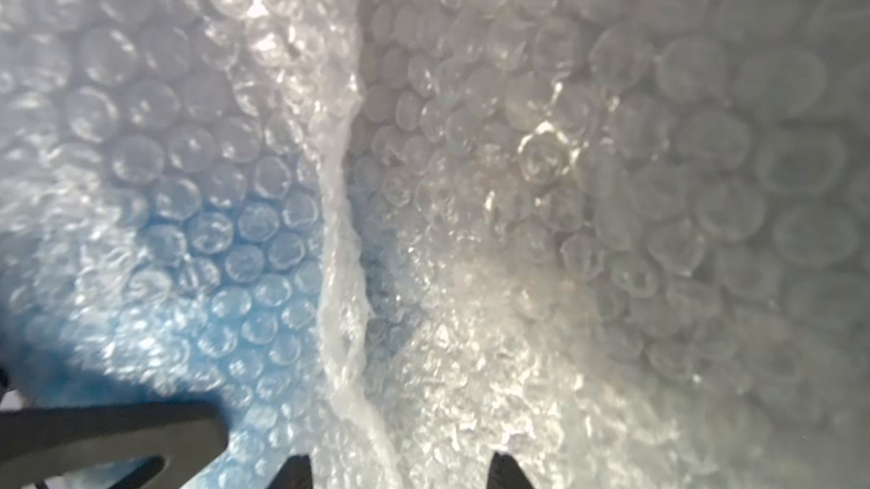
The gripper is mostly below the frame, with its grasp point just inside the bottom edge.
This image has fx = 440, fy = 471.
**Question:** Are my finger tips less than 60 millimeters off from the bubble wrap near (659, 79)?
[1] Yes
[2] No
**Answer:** 2

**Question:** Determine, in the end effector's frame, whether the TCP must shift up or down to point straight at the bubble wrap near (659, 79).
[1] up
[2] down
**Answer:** 1

